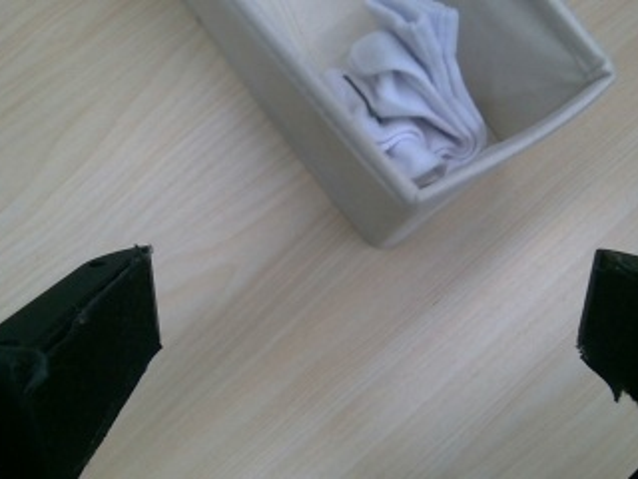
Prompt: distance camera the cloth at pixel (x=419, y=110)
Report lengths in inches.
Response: 8.1

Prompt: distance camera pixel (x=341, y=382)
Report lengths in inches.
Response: 9.8

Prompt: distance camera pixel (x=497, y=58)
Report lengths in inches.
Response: 8.5

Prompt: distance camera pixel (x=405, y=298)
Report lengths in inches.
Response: 10.0

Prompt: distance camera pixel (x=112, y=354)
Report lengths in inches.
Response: 2.9

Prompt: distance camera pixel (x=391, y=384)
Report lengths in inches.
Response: 9.8

